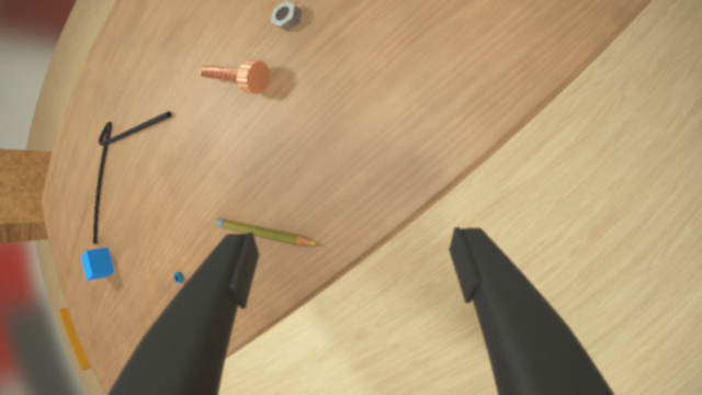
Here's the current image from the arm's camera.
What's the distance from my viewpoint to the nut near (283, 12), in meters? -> Estimated at 0.205 meters.
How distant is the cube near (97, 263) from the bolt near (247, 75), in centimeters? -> Straight line: 32.0 centimeters.
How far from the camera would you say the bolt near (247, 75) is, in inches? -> I'd estimate 7.6 inches.
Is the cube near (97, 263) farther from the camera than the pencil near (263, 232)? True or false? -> True
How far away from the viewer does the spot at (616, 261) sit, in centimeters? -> 63.7 centimeters, roughly.
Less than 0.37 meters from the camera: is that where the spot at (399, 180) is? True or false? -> True
